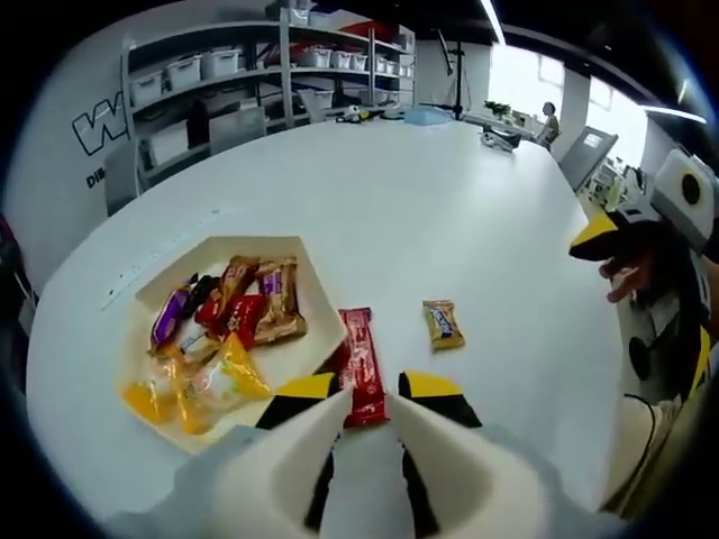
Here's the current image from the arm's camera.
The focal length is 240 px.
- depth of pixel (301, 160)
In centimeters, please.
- 51.3 cm
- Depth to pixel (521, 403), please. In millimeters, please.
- 122 mm
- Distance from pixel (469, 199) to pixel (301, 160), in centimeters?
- 39.0 cm
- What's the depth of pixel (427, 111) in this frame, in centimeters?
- 94.6 cm
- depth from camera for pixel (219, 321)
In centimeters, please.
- 15.9 cm
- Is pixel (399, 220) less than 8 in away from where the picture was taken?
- Nope
